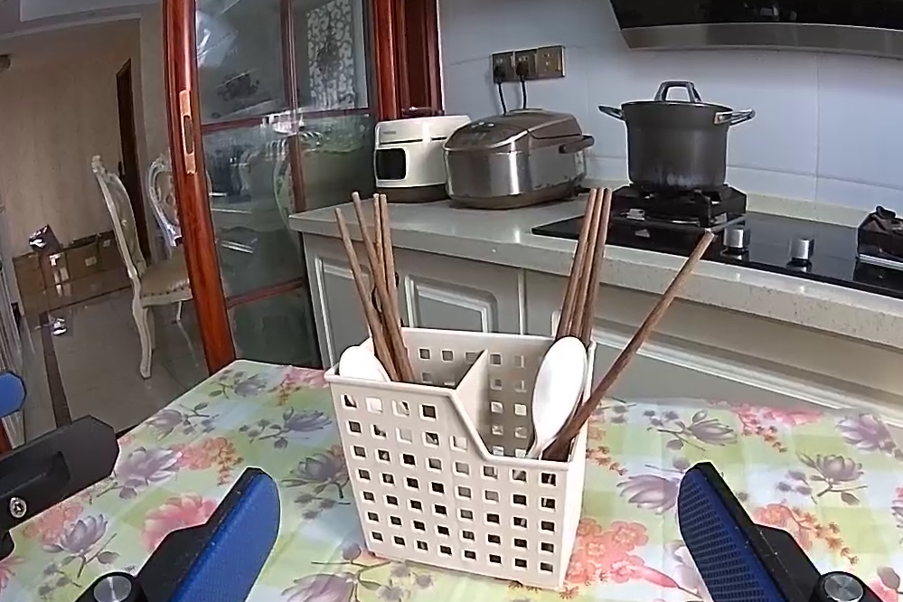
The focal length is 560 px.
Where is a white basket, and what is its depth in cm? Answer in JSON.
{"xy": [444, 491], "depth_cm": 32.6}
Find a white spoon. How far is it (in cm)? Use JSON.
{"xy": [565, 364], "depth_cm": 32.5}
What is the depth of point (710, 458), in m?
0.463
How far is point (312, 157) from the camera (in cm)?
161.0
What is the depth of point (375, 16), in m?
1.584
